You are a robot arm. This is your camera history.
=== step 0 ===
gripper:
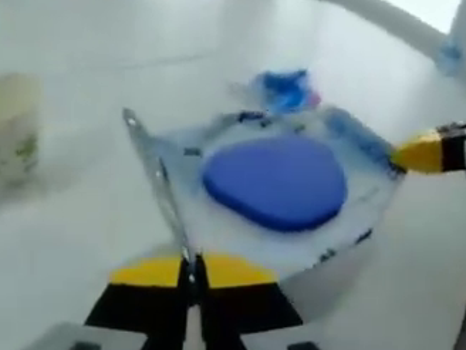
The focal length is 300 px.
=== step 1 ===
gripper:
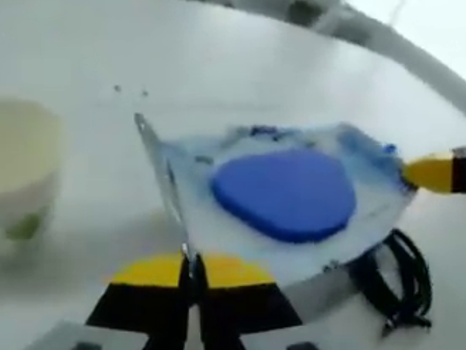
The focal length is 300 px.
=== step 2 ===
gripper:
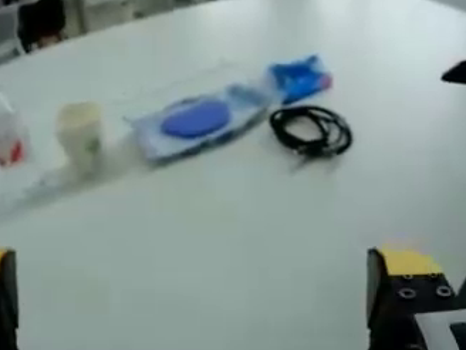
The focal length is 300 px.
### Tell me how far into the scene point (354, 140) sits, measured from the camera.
41.0 cm.

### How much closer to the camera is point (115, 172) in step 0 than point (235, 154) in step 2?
12.9 cm.

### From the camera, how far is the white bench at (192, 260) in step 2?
28.2 cm.

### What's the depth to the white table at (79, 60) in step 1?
33.4 cm.

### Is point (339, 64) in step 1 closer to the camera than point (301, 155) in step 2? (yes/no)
No.

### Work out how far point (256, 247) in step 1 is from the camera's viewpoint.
15.2 cm.

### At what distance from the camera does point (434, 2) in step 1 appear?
164.8 cm.

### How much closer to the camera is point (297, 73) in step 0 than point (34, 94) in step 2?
9.3 cm.

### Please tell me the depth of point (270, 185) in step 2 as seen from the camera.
35.6 cm.

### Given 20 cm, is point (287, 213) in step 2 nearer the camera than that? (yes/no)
No.

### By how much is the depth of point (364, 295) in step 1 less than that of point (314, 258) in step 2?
5.3 cm.

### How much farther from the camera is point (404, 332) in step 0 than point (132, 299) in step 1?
14.5 cm.

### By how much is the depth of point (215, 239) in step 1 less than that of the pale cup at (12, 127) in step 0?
3.4 cm.

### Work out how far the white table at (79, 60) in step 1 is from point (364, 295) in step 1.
41.4 cm.

